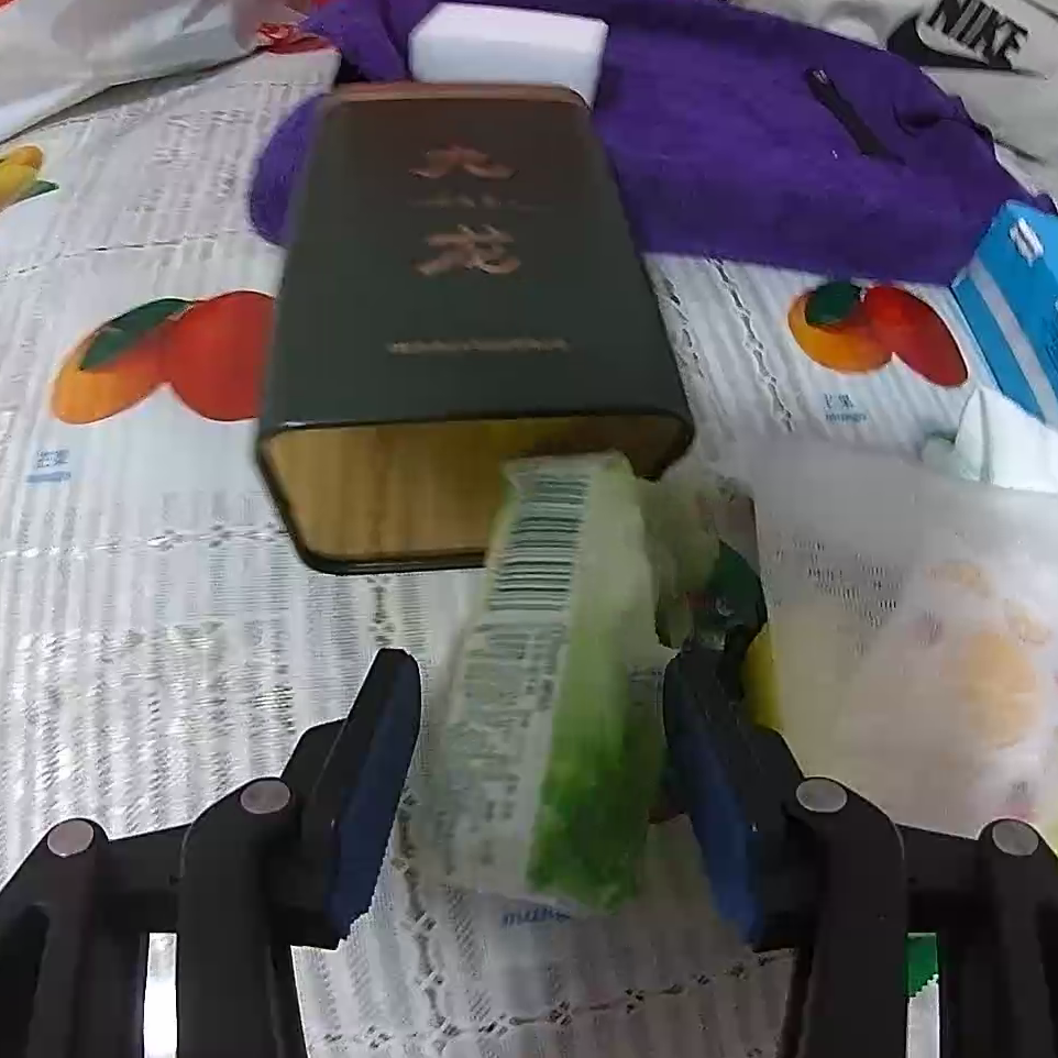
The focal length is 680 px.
**Would a ruler show the green packet seen at (x=542, y=722) as wider than 1.7 cm? Return a boolean.**
True

**Who's farther from the camera here, the fruit-print cloth seen at (x=97, y=627) or the green packet seen at (x=542, y=722)?**
Looks like the fruit-print cloth.

**What is the direct line distance between the fruit-print cloth seen at (x=97, y=627) and the green packet seen at (x=542, y=722)?**
About 12.1 cm apart.

